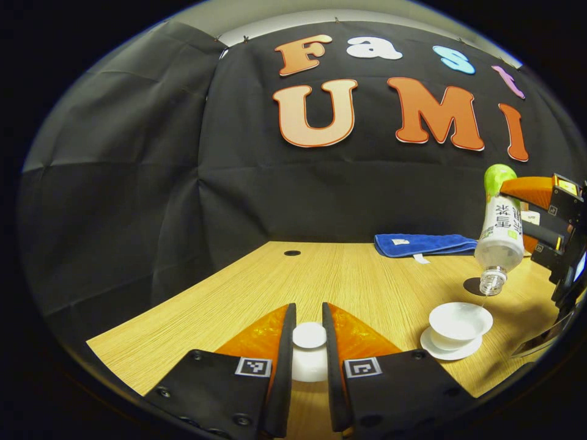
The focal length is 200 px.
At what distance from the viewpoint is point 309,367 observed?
0.237 feet

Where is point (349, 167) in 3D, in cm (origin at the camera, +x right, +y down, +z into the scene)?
(19.6, -21.5, 65.4)

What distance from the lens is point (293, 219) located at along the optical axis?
765 millimetres

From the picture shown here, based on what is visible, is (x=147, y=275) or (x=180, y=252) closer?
(x=147, y=275)

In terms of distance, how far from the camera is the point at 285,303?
33.5cm

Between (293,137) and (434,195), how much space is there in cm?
58.0

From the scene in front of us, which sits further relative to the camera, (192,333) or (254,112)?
(254,112)

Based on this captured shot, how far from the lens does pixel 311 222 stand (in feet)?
2.467

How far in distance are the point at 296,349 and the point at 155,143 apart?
2.279 ft

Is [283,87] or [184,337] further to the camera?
[283,87]

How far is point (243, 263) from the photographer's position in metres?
0.558

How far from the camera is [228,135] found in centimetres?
68.1

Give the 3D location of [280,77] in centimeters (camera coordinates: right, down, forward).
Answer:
(-6.9, -68.4, 61.7)

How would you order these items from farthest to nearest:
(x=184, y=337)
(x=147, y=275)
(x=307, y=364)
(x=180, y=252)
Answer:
1. (x=180, y=252)
2. (x=147, y=275)
3. (x=184, y=337)
4. (x=307, y=364)

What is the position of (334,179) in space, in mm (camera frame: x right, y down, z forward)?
(145, -168, 682)

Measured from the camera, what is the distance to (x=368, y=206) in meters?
0.670

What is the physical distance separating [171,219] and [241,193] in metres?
0.291

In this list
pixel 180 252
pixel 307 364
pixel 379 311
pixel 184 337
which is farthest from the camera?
pixel 180 252

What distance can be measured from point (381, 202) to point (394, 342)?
0.559m

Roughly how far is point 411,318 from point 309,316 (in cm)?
17.4

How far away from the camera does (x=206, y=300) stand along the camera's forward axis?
12.87 inches

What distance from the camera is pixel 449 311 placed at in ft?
0.545

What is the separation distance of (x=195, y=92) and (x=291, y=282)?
879mm
